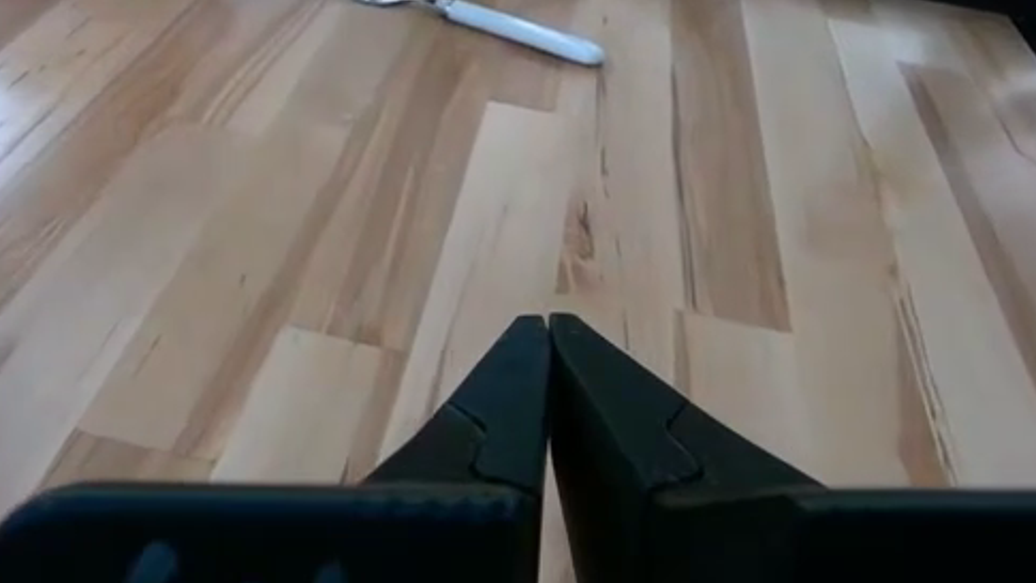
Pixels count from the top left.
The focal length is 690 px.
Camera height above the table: 19.7 cm
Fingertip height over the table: 10.6 cm
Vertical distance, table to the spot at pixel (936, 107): 0.0 cm
